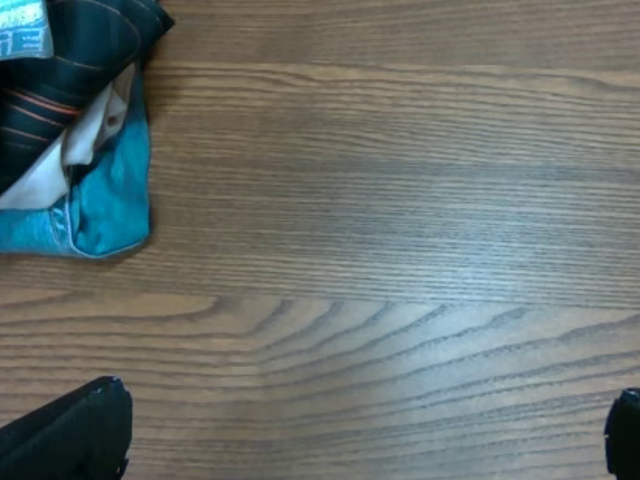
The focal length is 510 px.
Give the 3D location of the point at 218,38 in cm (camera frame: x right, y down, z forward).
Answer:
(-7.0, -14.1, 35.8)

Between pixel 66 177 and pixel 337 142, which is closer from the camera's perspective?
pixel 66 177

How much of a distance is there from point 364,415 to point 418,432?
3.2cm

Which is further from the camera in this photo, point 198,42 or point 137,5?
point 198,42

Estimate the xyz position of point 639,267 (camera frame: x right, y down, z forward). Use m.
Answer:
(0.194, 0.017, 0.287)

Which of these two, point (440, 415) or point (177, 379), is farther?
point (177, 379)

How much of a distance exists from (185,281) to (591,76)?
297mm

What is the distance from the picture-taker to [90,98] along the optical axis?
27.7 centimetres

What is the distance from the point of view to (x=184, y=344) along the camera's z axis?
30.6cm

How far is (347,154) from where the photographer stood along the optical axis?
32.5cm

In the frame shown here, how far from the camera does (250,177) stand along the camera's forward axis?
0.328 meters

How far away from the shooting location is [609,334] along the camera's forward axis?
280 mm

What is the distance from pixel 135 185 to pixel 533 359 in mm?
260

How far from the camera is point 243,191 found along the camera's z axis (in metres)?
0.326

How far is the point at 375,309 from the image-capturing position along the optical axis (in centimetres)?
29.8

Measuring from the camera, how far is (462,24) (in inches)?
13.45

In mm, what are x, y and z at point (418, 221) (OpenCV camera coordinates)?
(62, -12, 309)

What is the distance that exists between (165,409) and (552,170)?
0.274 meters

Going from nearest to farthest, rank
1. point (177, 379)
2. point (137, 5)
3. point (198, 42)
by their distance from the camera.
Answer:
point (137, 5) < point (177, 379) < point (198, 42)

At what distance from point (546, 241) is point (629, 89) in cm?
12.6

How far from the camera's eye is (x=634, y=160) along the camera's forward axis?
0.304 meters

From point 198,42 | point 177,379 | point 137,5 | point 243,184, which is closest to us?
point 137,5

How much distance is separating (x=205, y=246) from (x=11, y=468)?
0.253 m
